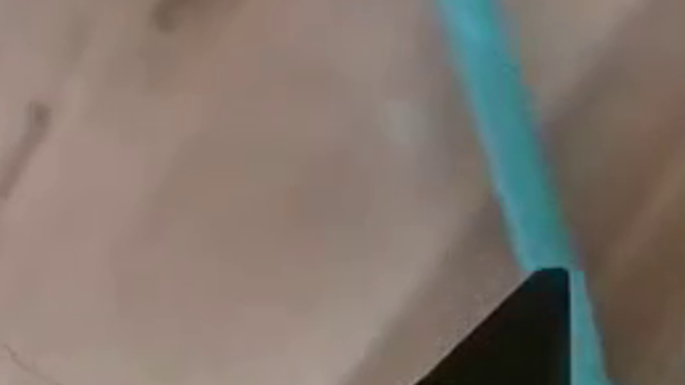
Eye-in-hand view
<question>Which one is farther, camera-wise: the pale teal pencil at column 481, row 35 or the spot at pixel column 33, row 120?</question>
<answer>The spot at pixel column 33, row 120</answer>
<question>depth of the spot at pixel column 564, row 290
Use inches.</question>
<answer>3.7 inches</answer>
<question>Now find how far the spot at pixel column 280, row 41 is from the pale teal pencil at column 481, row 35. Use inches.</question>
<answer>1.1 inches</answer>
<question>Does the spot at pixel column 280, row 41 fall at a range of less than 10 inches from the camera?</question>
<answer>Yep</answer>
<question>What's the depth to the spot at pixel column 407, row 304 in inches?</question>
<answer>5.2 inches</answer>
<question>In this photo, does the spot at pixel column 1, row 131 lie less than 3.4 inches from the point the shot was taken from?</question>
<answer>Nope</answer>
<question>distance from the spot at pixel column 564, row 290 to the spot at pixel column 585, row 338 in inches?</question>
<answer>1.3 inches</answer>
